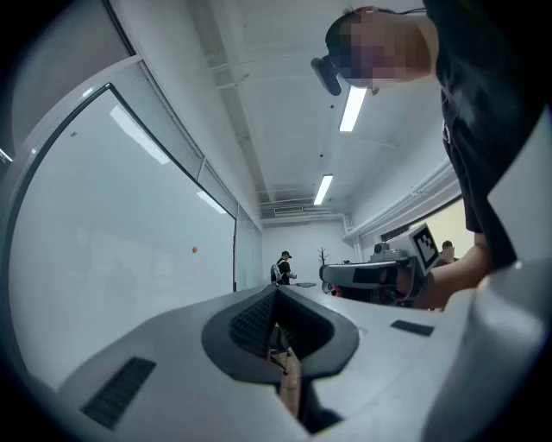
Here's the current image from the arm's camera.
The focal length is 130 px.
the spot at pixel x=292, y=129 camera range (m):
2.1
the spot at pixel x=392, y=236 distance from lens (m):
2.7
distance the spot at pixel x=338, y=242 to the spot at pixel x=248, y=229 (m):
3.0
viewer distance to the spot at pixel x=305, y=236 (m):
4.4
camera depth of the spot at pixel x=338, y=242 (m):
4.2
